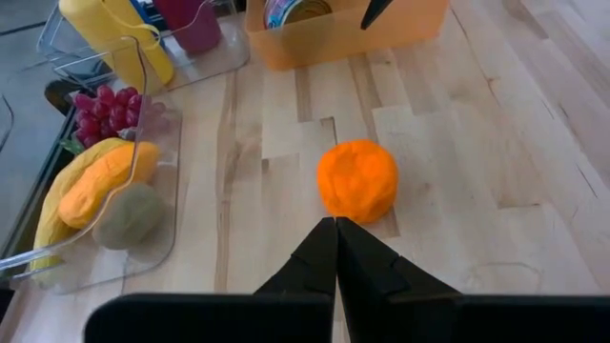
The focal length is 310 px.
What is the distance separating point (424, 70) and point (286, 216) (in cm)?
24.4

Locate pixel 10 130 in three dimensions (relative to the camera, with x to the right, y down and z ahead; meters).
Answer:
(-0.428, -0.064, 0.440)

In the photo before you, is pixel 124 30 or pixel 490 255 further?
pixel 124 30

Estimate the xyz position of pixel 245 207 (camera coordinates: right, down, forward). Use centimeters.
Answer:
(-6.5, 3.4, 32.3)

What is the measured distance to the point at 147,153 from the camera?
346mm

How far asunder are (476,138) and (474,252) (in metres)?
0.119

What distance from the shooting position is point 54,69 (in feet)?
1.215

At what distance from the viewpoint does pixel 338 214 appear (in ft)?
0.856

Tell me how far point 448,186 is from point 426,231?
0.051m

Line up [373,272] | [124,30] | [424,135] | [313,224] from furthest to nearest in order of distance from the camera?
[124,30]
[424,135]
[313,224]
[373,272]

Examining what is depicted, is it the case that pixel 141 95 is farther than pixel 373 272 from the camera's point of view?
Yes

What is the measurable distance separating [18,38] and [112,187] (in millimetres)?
3772

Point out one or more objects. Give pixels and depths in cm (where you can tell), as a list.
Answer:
- fruit (355,179): 25.2 cm
- tin can (296,10)

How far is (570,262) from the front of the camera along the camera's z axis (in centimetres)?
23.7

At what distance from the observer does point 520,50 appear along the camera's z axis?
1.181 ft

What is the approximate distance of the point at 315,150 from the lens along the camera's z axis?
1.129 ft

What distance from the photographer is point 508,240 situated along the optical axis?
25.4 cm

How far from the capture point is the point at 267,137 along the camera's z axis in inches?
14.50
